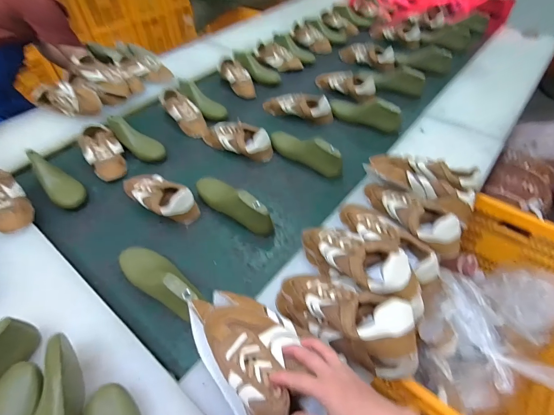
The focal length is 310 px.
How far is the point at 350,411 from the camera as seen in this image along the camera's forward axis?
0.335 meters

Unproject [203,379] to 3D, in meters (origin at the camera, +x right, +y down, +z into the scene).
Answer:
(-0.125, 0.292, 0.526)

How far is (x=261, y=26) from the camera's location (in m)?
1.599

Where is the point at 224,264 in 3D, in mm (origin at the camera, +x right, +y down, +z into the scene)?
(-123, 134, 725)

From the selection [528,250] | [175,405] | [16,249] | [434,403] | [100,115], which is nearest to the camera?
[175,405]

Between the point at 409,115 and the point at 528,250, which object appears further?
the point at 409,115

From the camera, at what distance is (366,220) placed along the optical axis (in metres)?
0.658

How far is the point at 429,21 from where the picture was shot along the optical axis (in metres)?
1.567

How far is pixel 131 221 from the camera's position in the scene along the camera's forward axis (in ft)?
2.655

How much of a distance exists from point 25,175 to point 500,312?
4.561 feet

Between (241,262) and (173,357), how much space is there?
0.794 ft

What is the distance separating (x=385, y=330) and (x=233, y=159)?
69.4 centimetres

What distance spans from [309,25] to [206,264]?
1353mm

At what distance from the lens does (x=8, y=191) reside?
2.517ft

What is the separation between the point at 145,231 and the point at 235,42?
3.590ft

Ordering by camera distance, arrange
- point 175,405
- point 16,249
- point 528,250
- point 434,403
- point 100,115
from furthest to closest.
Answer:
1. point 100,115
2. point 528,250
3. point 16,249
4. point 434,403
5. point 175,405

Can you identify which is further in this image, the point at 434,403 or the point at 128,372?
the point at 434,403

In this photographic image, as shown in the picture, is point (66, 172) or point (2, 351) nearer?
point (2, 351)

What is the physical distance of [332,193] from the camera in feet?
2.962

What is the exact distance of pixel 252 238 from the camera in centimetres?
76.3

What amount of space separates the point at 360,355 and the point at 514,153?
1051 millimetres

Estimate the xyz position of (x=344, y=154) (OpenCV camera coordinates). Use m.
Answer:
(0.209, -0.164, 0.960)

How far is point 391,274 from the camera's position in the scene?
0.496 meters
